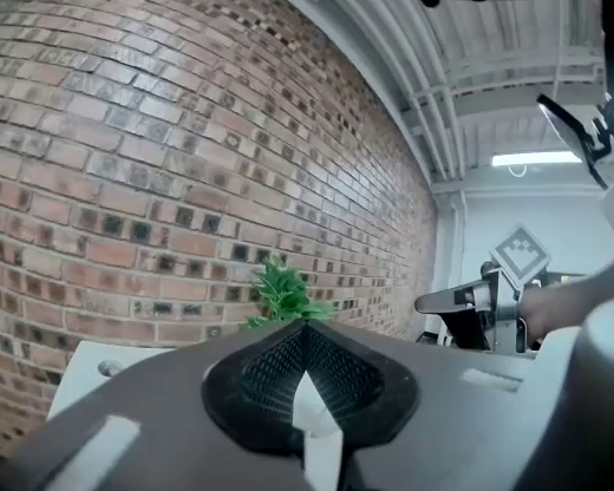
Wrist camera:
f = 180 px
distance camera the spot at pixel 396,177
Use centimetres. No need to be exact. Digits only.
127
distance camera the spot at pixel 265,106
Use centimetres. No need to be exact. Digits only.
49
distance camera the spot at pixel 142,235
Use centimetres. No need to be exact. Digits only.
31
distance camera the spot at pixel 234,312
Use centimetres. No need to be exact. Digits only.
49
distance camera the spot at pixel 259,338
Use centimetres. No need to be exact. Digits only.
8
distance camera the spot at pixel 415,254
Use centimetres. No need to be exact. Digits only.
172
